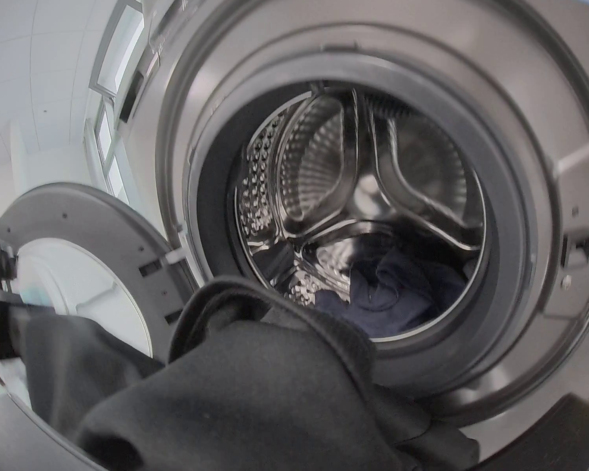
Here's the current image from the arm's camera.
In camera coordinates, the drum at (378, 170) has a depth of 0.353 m.
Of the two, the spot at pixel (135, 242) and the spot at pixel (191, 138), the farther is the spot at pixel (135, 242).
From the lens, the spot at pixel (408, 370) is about 0.170 m away.
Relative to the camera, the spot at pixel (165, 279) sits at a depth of 0.243 m.
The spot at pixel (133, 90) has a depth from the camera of 0.199 m.
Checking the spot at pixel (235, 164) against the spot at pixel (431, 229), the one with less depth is the spot at pixel (235, 164).
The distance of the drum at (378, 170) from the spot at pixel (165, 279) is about 0.392 m.
